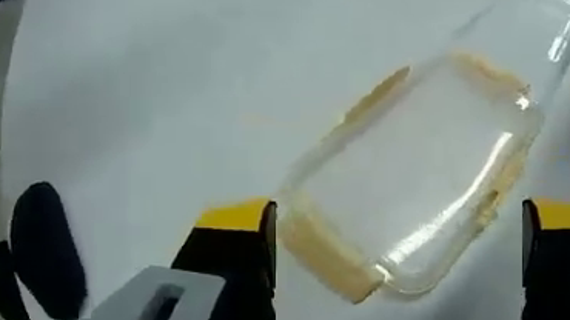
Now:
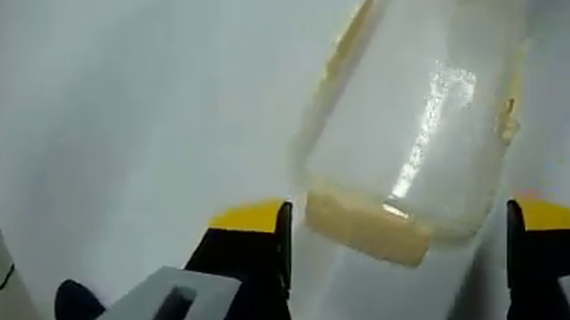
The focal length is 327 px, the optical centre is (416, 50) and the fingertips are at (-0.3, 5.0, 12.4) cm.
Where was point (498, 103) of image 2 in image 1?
[483, 192]
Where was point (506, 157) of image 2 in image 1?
[475, 240]
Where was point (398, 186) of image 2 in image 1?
[367, 230]
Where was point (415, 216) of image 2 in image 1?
[371, 259]
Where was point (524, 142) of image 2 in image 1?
[497, 232]
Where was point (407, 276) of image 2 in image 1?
[350, 310]
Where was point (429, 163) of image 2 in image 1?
[401, 222]
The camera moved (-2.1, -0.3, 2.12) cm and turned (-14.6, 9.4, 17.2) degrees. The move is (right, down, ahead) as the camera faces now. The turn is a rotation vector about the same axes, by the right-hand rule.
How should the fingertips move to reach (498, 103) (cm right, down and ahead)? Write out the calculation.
In image 1: (483, 192)
Lens distortion: too large to triangulate
Depth by eye ≈ 19.0 cm
Right of the camera ≈ 4.9 cm
Down from the camera ≈ 3.2 cm
From the fingertips = (right, down, depth) − fingertips = (4.9, 3.2, 19.0) − (-0.3, 5.0, 12.4) = (5.2, -1.8, 6.6) cm
Would the fingertips close on that exact spot? no
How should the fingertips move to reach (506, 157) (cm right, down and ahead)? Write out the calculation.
In image 1: (475, 240)
Lens distortion: too large to triangulate
Depth by eye ≈ 17.0 cm
Right of the camera ≈ 5.0 cm
Down from the camera ≈ 6.0 cm
From the fingertips = (right, down, depth) − fingertips = (5.0, 6.0, 17.0) − (-0.3, 5.0, 12.4) = (5.3, 1.0, 4.6) cm
Would the fingertips close on that exact spot? no
